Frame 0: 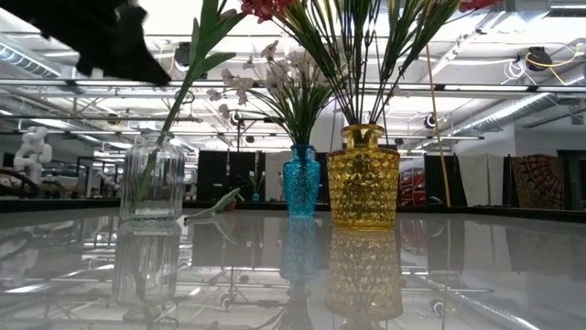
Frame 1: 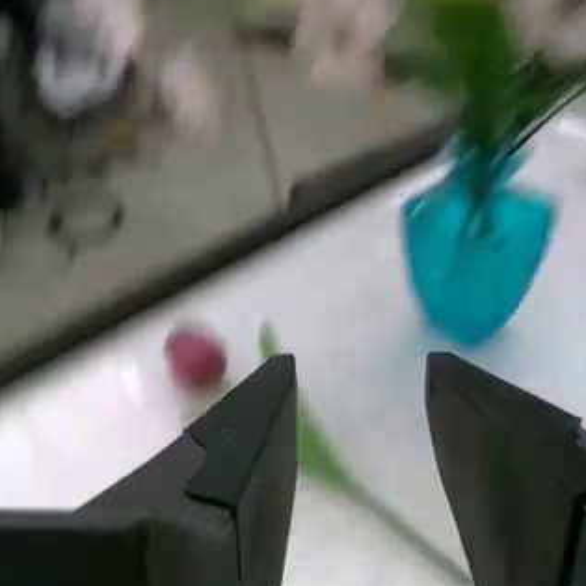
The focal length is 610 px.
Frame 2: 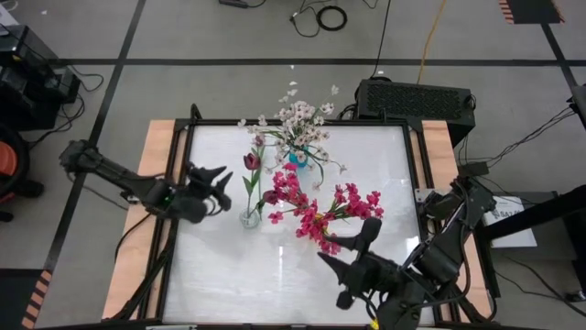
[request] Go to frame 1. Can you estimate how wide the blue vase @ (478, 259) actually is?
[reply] Approx. 9.0 cm
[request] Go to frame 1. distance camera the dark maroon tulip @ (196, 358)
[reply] Approx. 36.7 cm
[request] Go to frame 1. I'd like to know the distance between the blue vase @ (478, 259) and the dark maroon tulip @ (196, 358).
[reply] Approx. 17.8 cm
